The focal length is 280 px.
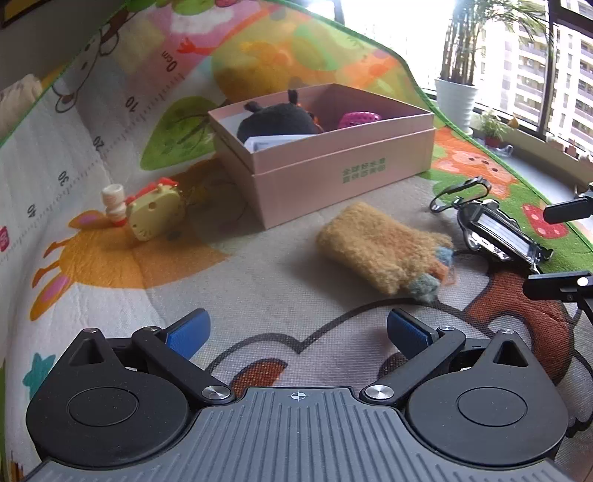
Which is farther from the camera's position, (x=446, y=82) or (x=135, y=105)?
(x=446, y=82)

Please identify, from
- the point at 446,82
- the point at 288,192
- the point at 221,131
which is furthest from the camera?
the point at 446,82

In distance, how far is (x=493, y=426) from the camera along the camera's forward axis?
0.128 feet

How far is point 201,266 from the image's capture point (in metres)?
0.21

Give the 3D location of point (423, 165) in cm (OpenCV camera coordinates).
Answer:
(13.8, -8.5, 27.2)

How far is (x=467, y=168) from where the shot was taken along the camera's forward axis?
287 mm

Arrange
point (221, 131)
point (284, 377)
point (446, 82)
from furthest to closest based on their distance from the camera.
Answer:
point (446, 82) → point (221, 131) → point (284, 377)

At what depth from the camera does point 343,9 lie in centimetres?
199.4

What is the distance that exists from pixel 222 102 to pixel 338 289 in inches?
14.70

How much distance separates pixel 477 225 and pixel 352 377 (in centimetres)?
15.1

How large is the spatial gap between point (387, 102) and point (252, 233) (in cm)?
22.6

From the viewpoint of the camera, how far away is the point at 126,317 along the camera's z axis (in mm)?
172

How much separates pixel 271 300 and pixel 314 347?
0.04 meters

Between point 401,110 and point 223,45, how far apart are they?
1.029 ft

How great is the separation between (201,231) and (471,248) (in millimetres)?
231

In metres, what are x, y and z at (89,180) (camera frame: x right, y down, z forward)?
(-0.371, -0.113, 0.385)

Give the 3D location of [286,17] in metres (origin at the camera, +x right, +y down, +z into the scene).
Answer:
(-0.017, -0.395, 0.364)

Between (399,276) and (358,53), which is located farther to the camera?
(358,53)

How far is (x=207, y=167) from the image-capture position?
345mm

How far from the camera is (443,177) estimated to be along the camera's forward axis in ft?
0.89

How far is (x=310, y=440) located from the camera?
0.150ft

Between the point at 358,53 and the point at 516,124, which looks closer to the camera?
the point at 358,53

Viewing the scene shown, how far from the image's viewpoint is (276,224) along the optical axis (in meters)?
0.23
